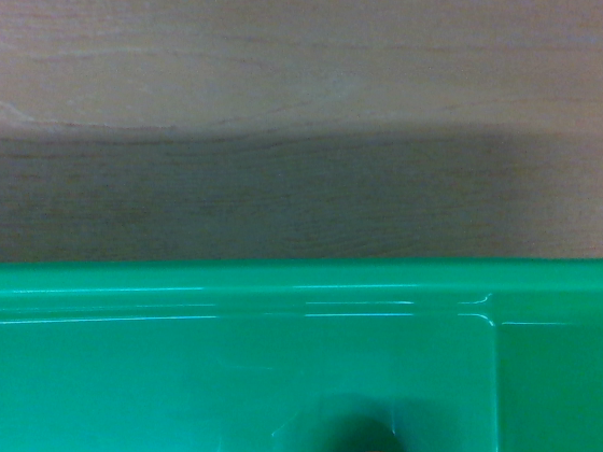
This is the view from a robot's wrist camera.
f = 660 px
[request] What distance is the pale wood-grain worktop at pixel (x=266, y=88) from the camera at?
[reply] approximately 37.7 cm
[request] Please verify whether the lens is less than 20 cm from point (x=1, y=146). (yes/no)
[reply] no
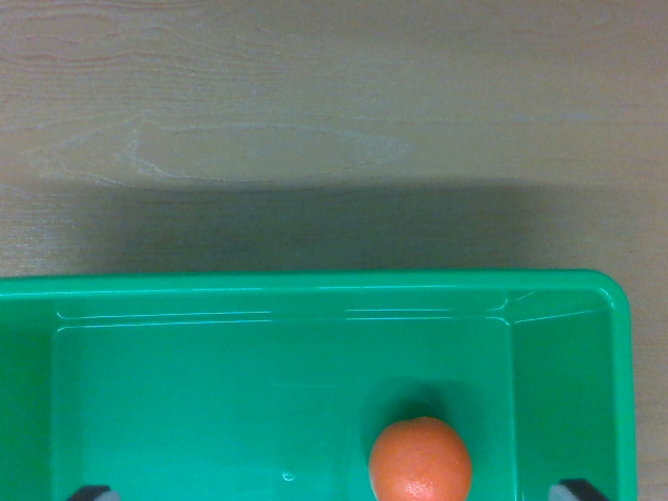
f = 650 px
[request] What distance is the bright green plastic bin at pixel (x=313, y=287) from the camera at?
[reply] approximately 37.3 cm
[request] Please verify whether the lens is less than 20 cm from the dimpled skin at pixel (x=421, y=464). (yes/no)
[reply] no
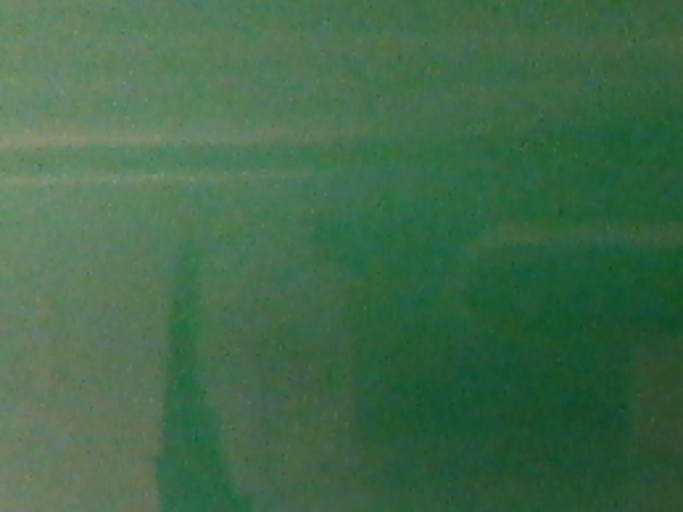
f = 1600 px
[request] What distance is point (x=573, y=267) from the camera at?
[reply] approximately 15.7 cm
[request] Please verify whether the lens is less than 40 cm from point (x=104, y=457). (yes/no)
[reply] yes
